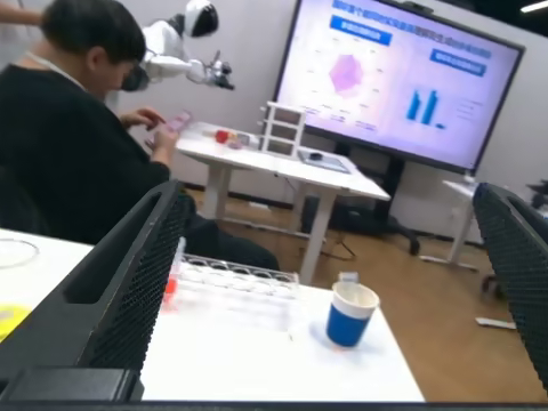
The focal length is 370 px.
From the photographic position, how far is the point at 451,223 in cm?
373.1

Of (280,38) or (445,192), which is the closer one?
(280,38)

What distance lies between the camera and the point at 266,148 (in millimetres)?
2183

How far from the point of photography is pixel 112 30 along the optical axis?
95.2 cm

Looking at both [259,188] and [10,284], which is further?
[259,188]

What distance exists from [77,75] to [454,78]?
2898mm

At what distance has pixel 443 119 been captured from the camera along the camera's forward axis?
3056 mm

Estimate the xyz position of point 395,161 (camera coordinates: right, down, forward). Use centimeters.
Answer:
(109.9, -39.6, 326.5)

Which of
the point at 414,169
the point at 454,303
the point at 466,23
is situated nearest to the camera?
the point at 454,303

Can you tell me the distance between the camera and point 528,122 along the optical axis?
10.657 feet

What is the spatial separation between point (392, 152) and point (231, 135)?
5.087ft

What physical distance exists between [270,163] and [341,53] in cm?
152.1

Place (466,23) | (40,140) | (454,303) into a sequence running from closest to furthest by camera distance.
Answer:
(40,140) < (454,303) < (466,23)

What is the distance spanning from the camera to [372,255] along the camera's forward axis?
2949mm

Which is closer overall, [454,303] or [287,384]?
[287,384]

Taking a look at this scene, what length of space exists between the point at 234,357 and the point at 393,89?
293.7 cm

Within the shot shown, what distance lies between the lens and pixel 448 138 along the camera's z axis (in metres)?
3.103

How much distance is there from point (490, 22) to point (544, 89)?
830 millimetres

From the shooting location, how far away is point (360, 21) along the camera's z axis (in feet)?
9.422

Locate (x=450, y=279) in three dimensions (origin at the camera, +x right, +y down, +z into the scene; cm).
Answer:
(140.3, 58.5, 282.5)

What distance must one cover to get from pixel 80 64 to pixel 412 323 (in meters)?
1.994

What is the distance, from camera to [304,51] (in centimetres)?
294.0

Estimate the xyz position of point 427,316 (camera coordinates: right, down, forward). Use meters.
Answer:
(0.942, 0.682, 2.188)
